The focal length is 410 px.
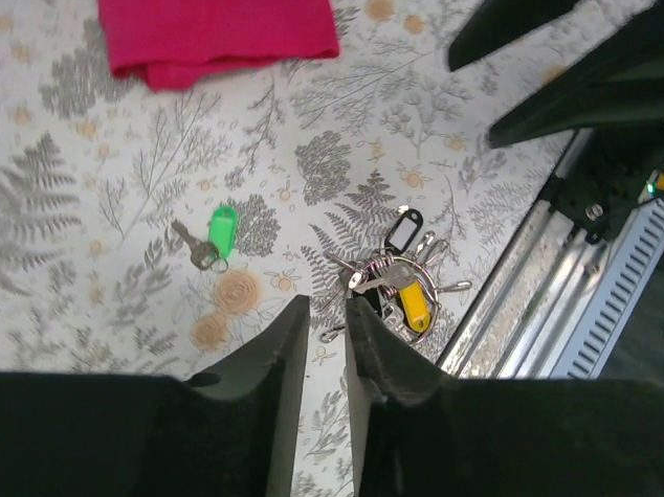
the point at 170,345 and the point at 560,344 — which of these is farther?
the point at 560,344

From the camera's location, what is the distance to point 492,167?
0.396m

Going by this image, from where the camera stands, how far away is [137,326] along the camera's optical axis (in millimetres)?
343

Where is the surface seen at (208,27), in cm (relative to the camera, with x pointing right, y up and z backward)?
(-11.2, 20.1, -37.2)

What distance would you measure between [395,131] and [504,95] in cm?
12.2

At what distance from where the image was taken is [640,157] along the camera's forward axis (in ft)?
1.221

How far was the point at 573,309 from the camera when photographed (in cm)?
37.9

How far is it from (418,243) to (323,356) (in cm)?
13.4

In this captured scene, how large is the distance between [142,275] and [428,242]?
0.840ft

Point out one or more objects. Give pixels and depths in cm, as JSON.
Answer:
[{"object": "black tag", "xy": [403, 226], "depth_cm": 37.5}, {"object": "yellow tag", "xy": [414, 307], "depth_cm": 35.4}]

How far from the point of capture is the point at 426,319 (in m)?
0.360

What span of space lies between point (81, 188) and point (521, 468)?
16.20 inches

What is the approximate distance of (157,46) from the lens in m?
0.361

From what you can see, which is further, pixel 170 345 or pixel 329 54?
pixel 329 54

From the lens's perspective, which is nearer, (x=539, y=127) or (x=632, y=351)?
(x=539, y=127)

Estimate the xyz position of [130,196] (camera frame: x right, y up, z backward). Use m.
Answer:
(-0.179, 0.046, -0.362)

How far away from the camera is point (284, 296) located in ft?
1.174

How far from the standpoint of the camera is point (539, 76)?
16.49 inches
